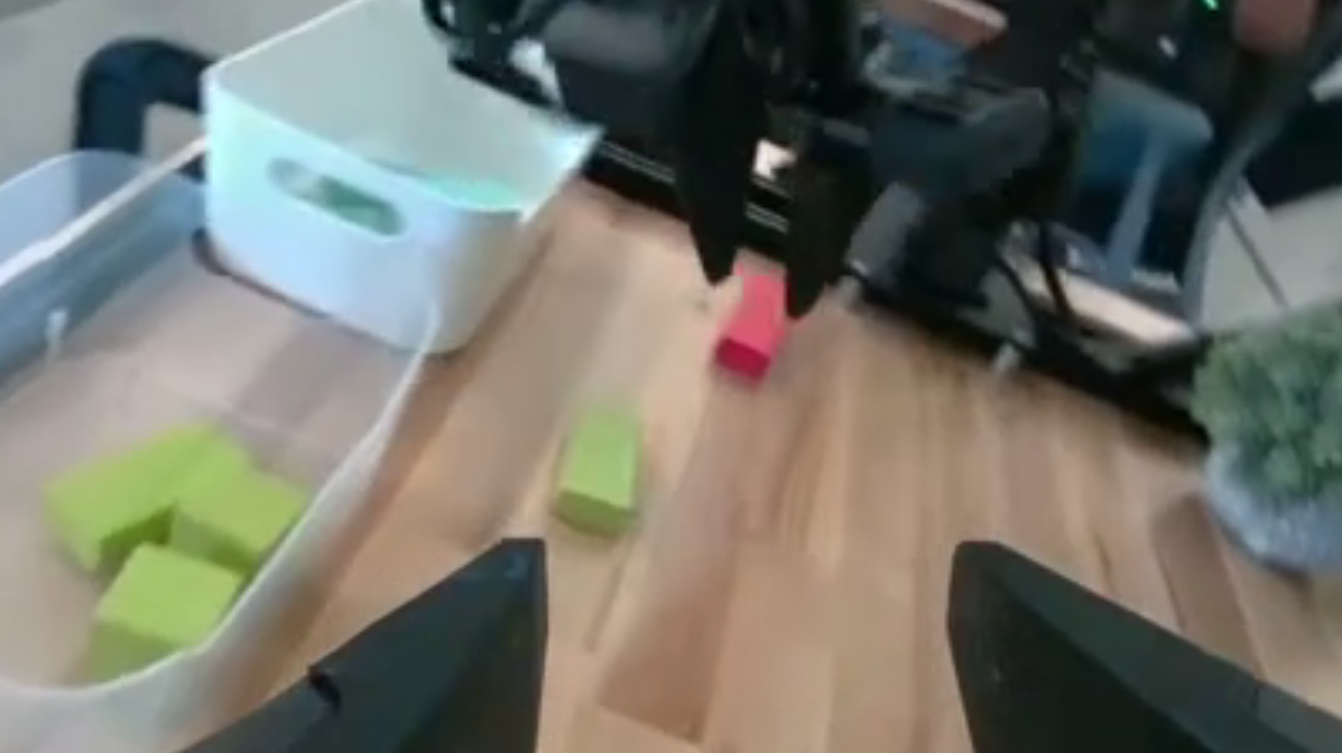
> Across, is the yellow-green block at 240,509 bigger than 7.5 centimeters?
no
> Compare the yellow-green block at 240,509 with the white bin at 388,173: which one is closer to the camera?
The yellow-green block is nearer the lens.
